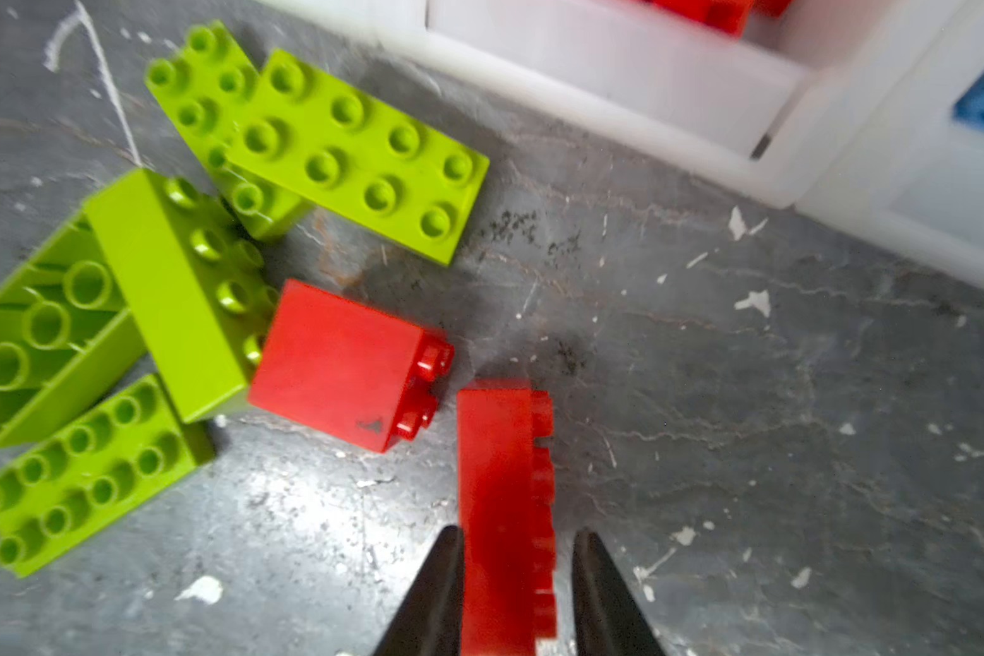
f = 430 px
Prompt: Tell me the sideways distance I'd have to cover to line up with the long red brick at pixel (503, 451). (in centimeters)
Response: left by 0.4 cm

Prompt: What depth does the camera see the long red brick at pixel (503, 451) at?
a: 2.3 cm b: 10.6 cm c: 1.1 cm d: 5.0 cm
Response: b

